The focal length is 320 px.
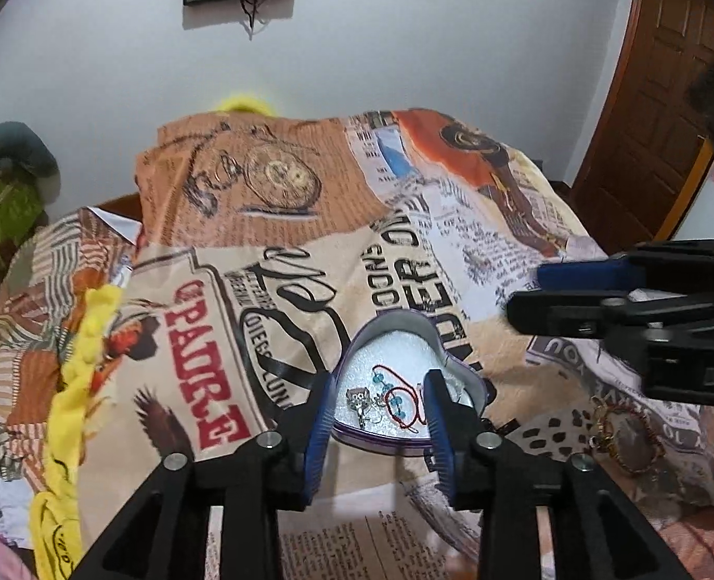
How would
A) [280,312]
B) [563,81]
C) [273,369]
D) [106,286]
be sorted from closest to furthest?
[273,369] → [280,312] → [106,286] → [563,81]

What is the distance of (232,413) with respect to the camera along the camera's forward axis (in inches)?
7.48

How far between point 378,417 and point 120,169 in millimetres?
1458

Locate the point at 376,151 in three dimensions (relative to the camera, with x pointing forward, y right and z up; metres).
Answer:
(0.624, 0.038, 0.289)

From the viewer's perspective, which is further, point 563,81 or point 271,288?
point 563,81

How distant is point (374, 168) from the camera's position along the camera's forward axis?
23.06 inches

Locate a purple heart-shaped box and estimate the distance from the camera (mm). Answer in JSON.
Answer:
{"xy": [375, 331], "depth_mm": 226}

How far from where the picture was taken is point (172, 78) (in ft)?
2.84

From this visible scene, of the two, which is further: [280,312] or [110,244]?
[110,244]

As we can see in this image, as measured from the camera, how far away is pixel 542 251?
1.150 ft

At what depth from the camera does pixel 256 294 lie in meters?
0.27

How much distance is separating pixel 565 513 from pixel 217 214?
1.459 ft

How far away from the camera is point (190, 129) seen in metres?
0.45

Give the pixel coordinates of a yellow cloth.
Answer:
[76, 370]

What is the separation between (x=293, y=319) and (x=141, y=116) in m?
1.27

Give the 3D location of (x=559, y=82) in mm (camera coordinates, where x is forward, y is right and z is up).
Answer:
(1271, 1135, 1219)

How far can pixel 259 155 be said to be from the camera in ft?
1.49

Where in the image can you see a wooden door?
(656, 105)

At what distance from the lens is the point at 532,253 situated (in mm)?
332

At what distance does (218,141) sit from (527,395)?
50.2 centimetres
